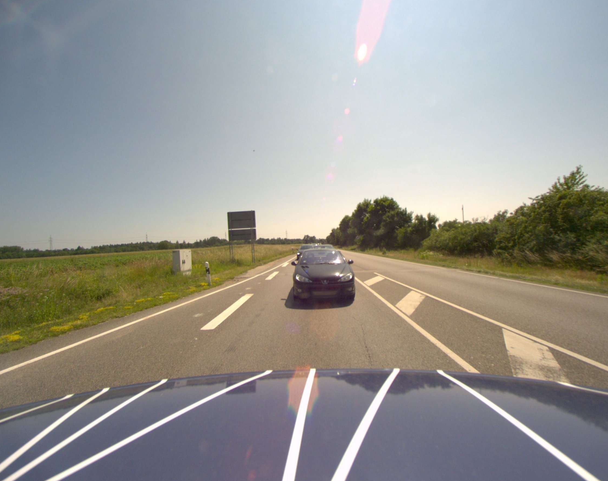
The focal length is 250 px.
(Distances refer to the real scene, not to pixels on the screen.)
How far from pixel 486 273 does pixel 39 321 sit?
15357 millimetres

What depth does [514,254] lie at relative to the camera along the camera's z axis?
14.0 metres

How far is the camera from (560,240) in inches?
483

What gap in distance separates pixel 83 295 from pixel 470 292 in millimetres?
12981

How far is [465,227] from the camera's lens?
20028 millimetres

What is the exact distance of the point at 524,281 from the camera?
8.87 meters

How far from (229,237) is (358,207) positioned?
1533 inches

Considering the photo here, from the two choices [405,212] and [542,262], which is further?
[405,212]

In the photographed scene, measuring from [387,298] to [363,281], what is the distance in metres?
3.29

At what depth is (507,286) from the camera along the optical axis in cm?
824

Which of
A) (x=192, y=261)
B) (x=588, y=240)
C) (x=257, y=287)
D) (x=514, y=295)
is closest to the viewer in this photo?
(x=514, y=295)

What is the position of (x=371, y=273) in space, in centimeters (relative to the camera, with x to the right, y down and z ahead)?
(360, 171, 1280)

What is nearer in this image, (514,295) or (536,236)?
(514,295)

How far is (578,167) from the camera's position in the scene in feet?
63.4

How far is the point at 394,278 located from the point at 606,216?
36.6ft

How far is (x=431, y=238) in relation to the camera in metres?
25.7

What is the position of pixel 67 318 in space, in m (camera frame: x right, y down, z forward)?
(-6.16, 2.04, 6.70)

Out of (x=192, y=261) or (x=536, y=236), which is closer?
(x=536, y=236)

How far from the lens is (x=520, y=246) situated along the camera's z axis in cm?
1341

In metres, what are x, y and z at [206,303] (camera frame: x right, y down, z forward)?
(-2.88, 1.88, 7.50)

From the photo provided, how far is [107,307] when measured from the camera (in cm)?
758

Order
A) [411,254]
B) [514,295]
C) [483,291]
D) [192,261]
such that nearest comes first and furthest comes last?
[514,295]
[483,291]
[192,261]
[411,254]

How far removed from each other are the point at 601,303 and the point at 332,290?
6616mm
